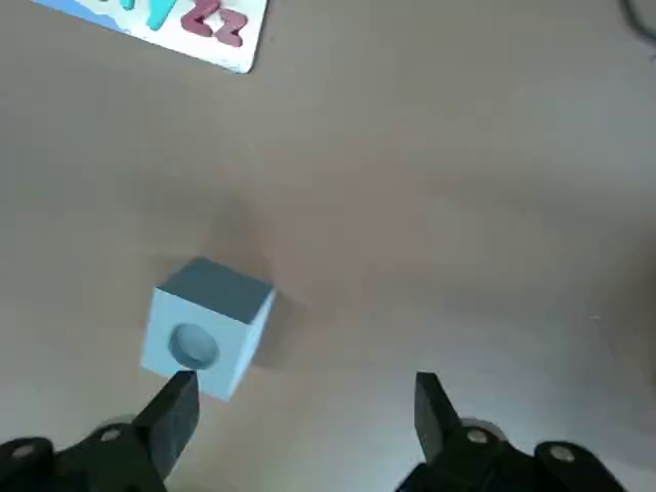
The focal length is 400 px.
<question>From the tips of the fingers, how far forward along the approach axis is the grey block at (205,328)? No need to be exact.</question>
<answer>19 cm</answer>
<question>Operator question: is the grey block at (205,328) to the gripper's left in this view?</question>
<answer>yes</answer>
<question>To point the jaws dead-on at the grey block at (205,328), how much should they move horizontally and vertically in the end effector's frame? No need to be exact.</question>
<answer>left: 11 cm, then down: 4 cm</answer>
